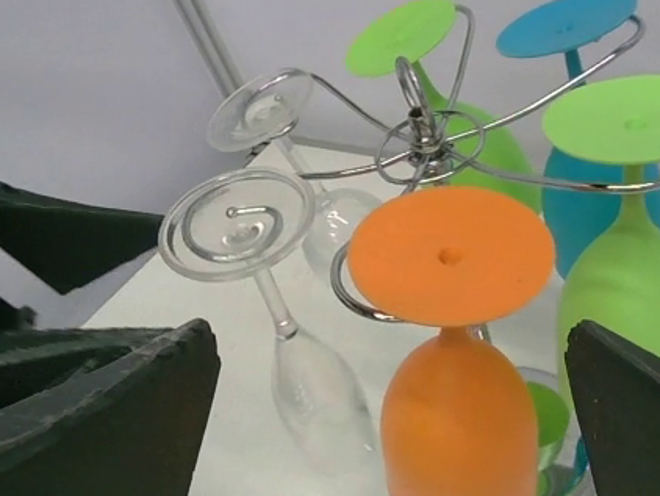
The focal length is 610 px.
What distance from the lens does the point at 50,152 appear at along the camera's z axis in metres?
0.853

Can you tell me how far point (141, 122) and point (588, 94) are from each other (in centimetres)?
79.1

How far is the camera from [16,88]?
0.805 m

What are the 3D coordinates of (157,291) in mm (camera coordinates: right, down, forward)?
(-228, 59, 842)

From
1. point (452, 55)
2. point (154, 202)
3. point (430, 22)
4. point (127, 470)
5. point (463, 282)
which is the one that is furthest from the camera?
point (154, 202)

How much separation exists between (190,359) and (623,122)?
0.200m

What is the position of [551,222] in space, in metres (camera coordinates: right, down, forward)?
(0.139, -0.016, 0.369)

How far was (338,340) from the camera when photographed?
0.666 metres

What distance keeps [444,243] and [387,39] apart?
203 millimetres

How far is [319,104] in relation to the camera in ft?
3.082

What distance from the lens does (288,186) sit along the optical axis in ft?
0.965

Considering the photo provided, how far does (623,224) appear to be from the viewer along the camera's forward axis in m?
0.272

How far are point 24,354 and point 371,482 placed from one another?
1.194ft

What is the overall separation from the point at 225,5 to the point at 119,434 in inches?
35.58

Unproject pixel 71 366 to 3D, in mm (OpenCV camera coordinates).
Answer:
(-105, 49, 260)

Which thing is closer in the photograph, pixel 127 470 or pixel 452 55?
pixel 127 470

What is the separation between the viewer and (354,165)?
90.6cm

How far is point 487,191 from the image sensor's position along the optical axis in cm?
24.3

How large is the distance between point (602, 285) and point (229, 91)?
850 mm

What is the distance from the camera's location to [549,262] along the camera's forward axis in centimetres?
20.9

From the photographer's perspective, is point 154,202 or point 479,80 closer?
point 479,80

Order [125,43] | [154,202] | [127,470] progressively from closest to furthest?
1. [127,470]
2. [125,43]
3. [154,202]

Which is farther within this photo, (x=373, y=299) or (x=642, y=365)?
(x=373, y=299)
